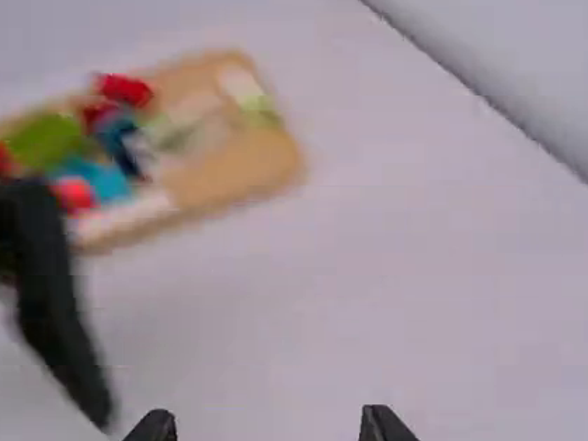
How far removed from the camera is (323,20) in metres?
0.71

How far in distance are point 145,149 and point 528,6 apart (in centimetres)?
35.3

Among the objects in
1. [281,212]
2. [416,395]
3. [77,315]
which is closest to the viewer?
[77,315]

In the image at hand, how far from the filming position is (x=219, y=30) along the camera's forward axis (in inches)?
29.07

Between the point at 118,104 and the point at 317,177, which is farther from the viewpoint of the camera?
the point at 118,104

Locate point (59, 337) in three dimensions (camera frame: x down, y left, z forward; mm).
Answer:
(40, 80, 183)

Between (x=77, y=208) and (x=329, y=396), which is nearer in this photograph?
(x=329, y=396)

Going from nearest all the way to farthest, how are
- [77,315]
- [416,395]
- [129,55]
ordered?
[77,315]
[416,395]
[129,55]

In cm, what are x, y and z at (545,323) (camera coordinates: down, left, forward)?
(6.6, -16.1, 35.7)

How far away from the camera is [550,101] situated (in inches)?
19.10

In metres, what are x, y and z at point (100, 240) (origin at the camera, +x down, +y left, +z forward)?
(0.017, 0.166, 0.464)

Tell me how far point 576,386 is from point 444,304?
92 millimetres

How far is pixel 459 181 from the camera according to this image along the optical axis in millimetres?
461

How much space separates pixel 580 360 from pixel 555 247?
0.09 m

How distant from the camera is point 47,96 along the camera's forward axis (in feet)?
2.26

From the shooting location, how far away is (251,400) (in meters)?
0.35

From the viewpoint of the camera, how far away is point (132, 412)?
0.35 m

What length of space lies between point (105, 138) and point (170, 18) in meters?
0.31

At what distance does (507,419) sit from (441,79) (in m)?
0.37

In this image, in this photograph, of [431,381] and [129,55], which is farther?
[129,55]

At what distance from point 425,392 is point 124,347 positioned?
0.695 ft

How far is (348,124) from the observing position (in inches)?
21.36

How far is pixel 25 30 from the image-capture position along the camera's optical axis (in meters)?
0.71
